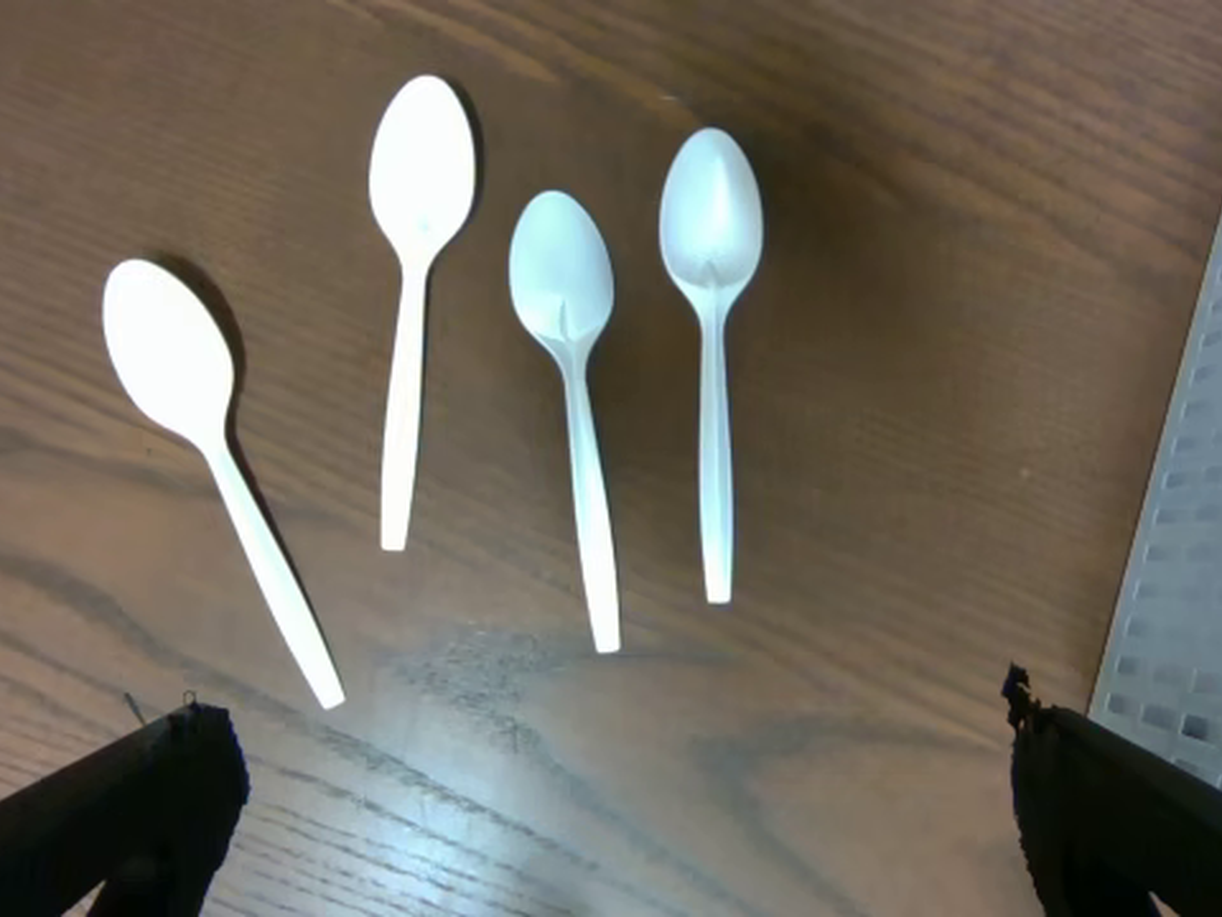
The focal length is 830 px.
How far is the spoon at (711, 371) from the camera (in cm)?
29.9
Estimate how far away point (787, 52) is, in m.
0.315
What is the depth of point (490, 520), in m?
0.293
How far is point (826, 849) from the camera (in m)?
0.288
